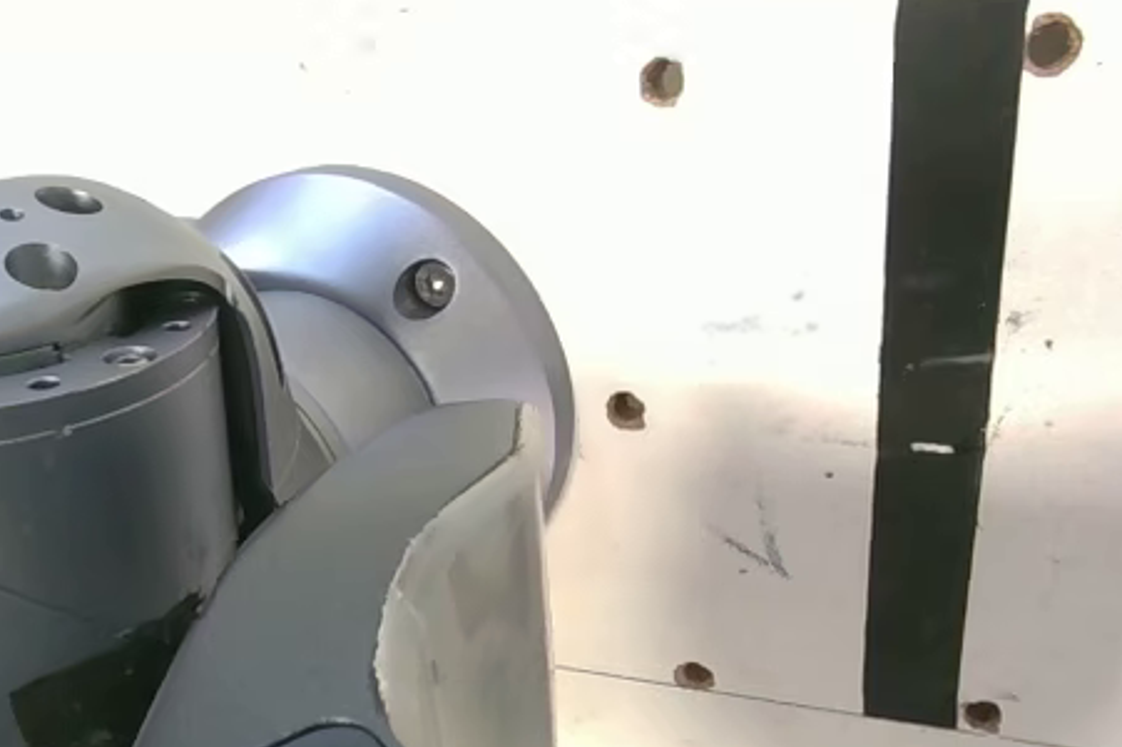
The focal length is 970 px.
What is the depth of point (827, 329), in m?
0.190
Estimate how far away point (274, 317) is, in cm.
19.4
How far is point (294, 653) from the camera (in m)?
0.080
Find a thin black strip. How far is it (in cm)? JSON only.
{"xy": [949, 352], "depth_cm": 18.3}
